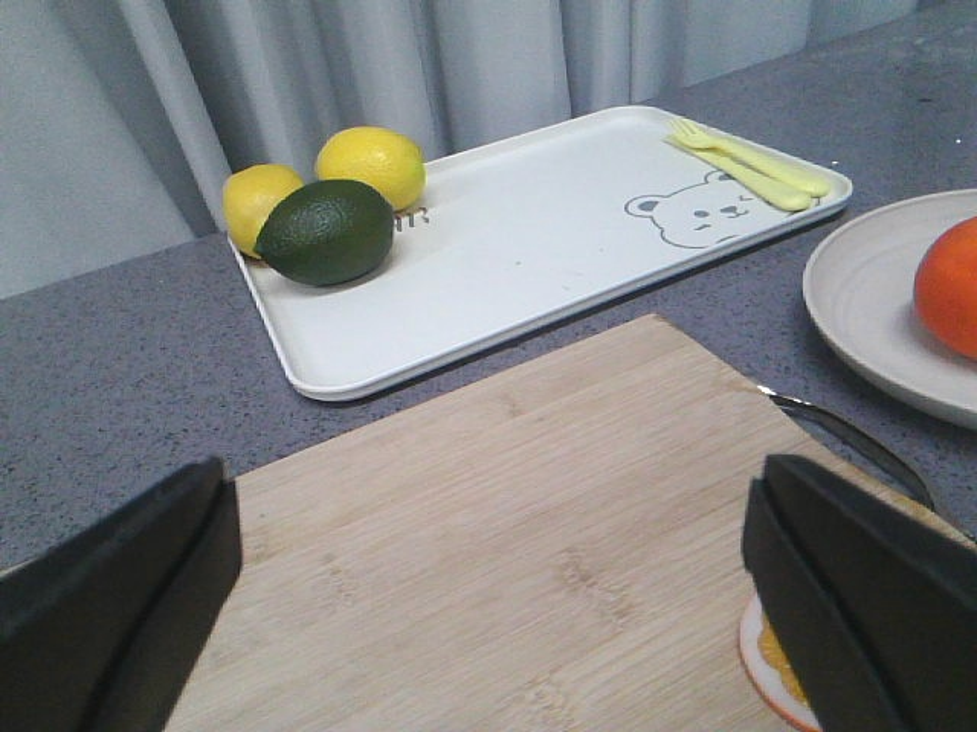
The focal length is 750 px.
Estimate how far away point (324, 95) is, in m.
0.637
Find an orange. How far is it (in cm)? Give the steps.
Position in the image: (944, 288)
Edges: (944, 232), (944, 343)
Size in pixels = 343 − 232 = 111 px
Physical size ≈ 5.2 cm
Distance = focal length × physical size ÷ size in pixels = 750 × 5.2 ÷ 111 = 35.1 cm
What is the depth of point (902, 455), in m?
0.308
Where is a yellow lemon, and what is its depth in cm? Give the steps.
Position in the image: (382, 159)
Edges: (327, 142), (425, 183)
Size in pixels = √((425 − 327)² + (183 − 142)²) = 106 px
Physical size ≈ 7.6 cm
Distance = focal length × physical size ÷ size in pixels = 750 × 7.6 ÷ 106 = 53.8 cm
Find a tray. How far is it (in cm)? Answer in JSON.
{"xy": [541, 224], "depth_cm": 51.9}
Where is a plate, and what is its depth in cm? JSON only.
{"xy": [860, 273], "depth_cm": 40.5}
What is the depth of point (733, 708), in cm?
21.7
